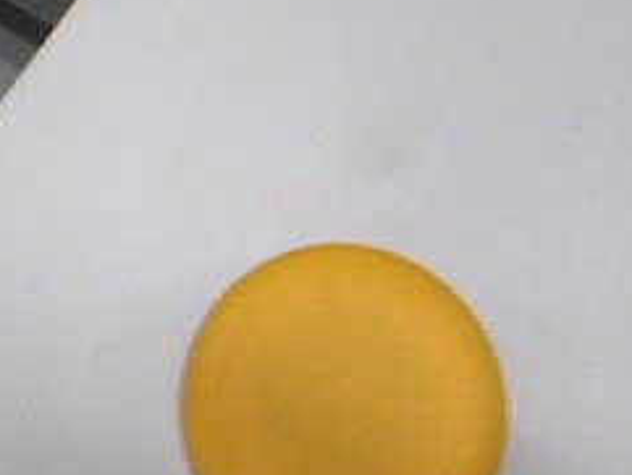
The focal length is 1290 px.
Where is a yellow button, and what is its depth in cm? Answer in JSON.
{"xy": [344, 394], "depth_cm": 15.1}
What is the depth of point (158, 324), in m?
0.229
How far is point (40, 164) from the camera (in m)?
0.242
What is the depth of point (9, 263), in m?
0.233
